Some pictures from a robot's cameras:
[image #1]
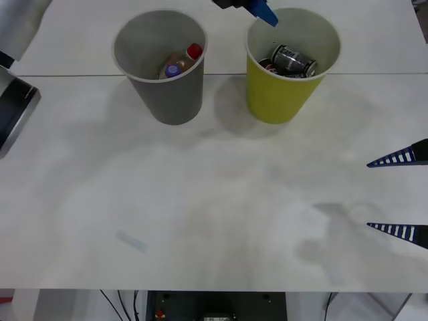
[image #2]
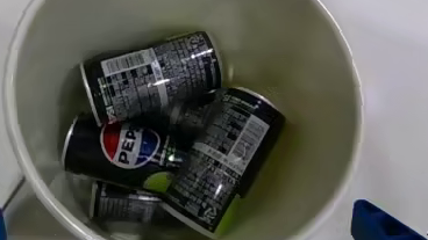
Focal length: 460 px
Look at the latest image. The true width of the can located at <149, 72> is 0.051 m.
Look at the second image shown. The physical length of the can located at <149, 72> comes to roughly 0.106 m.
